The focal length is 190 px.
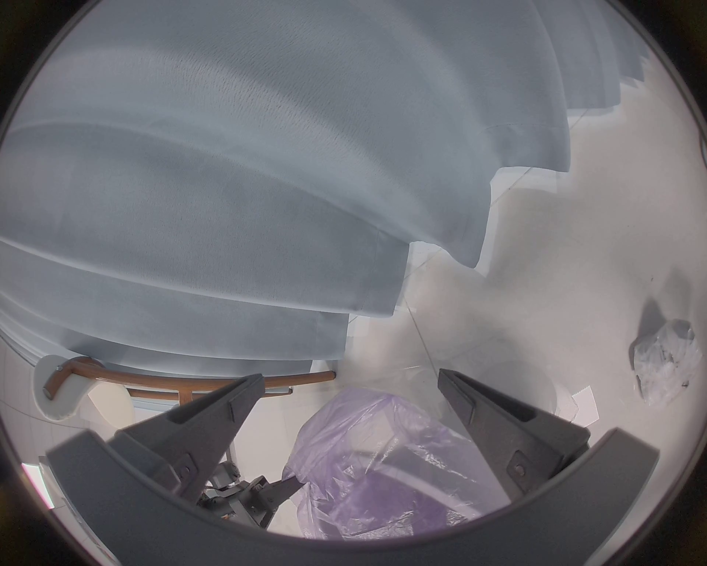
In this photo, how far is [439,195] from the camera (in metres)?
0.156

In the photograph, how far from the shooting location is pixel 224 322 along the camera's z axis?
288mm

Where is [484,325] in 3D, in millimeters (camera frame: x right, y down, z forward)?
(204, 64, 254)

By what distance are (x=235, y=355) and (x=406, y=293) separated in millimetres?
355

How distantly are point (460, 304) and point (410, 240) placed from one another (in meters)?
0.143

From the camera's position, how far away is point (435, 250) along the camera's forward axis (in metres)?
0.349

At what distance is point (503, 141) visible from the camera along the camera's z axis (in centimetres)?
17.9

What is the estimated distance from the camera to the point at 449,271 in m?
0.320

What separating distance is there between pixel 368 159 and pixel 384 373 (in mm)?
406

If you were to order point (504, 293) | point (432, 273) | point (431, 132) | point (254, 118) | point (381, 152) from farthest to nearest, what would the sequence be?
point (432, 273) > point (504, 293) > point (431, 132) > point (381, 152) > point (254, 118)

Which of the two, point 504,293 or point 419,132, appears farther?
point 504,293

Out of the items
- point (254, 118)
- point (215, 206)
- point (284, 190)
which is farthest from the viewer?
point (284, 190)

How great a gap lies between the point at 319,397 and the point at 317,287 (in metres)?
0.497

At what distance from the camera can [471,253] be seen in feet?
0.749

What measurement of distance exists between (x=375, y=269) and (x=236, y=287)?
0.200 meters

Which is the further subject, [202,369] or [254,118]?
[202,369]

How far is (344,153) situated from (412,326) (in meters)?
0.331

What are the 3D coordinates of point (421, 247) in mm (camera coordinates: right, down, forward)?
(141, -75, 371)

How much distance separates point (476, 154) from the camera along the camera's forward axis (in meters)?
0.199

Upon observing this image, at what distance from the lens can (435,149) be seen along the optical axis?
0.461 feet

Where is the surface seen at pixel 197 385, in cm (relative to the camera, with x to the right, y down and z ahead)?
(-30.8, 20.1, 28.3)

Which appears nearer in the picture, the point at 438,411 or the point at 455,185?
the point at 455,185

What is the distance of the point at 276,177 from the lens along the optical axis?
0.191 meters
